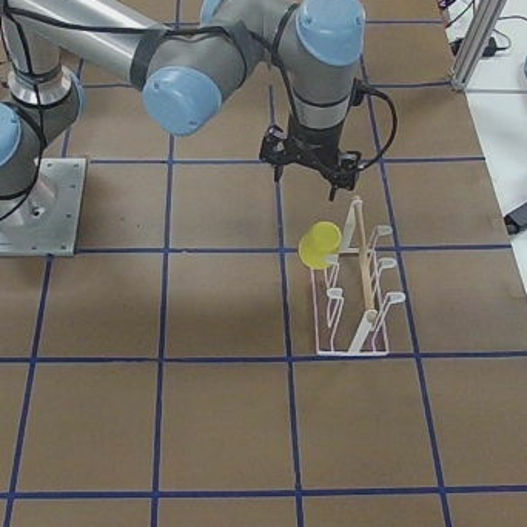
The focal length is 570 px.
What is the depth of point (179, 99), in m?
0.591
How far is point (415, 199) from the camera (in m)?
1.243
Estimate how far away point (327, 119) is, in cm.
71.6
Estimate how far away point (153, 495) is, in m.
0.945
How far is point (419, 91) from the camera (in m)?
1.402
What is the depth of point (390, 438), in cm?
98.8
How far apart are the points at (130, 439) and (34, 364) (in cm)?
23.4
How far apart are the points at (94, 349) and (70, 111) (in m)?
0.468
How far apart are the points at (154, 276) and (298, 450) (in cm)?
43.6
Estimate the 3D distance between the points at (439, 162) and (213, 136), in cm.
52.3
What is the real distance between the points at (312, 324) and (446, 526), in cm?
40.3
